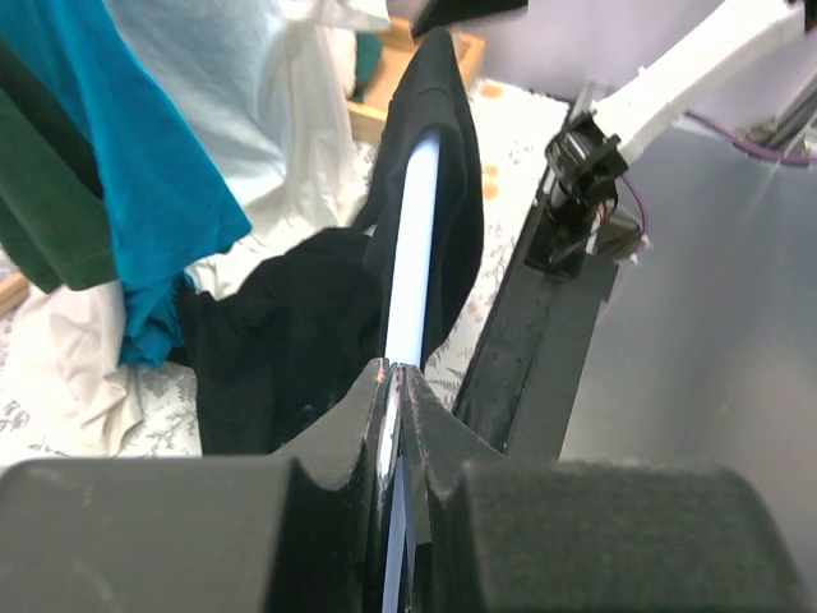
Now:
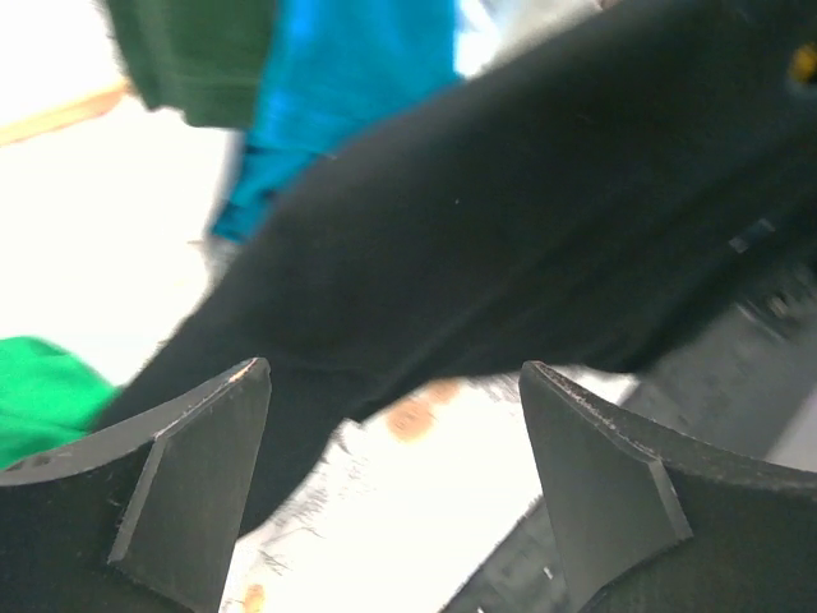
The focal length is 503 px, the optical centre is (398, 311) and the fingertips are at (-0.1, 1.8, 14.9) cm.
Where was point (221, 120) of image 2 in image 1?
[98, 280]
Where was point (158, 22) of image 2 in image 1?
[36, 239]
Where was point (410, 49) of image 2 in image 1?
[196, 202]
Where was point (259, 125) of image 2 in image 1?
[120, 275]
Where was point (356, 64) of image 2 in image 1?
[162, 222]
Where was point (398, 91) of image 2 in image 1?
[200, 227]
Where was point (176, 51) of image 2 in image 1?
[52, 250]
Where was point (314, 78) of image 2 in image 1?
[140, 238]
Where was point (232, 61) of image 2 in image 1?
[90, 245]
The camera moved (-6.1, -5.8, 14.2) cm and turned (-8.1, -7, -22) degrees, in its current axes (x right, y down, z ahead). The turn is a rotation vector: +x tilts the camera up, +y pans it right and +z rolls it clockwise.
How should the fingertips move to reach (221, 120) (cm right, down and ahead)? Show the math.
Same point in image 1: (98, 280)
Lens distortion: small, but the point shifts too little to triangulate reliably
Estimated depth ≈ 23.2 cm
Right of the camera = (x − centre x) × depth / focal length = (221 − 398) × 23.2 / 503 = -8.2 cm
Down from the camera = (y − centre y) × depth / focal length = (120 − 311) × 23.2 / 503 = -8.8 cm
From the fingertips = (right, down, depth) − fingertips = (-8.2, -8.8, 23.2) − (-0.1, 1.8, 14.9) = (-8.1, -10.6, 8.3) cm
Would the fingertips close on that exact spot? no
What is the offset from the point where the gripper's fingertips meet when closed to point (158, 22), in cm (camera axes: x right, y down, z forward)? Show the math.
Same point in image 1: (36, 239)
Lens distortion: small
Corrected for the turn = (36, 239) rotated by (8.1, 7, 22) degrees = (170, 56)
Parallax in y = 56 − 22 = 34 px
Pixels from centre = 56 − 311 = -255 px
Depth = (focal length × move down − pixels from centre × move ahead) / parallax = (503 × (-5.8) − (-255) × 14.2) / 34 = (-2917.4 − (-3621)) / 34 = 703.6 / 34 = 20.7 cm
Right of the camera ≈ -10.0 cm
Down from the camera ≈ -12.1 cm
From the fingertips = (right, down, depth) − fingertips = (-10.0, -12.1, 20.7) − (-0.1, 1.8, 14.9) = (-9.9, -13.9, 5.8) cm
Would the fingertips close on that exact spot? no
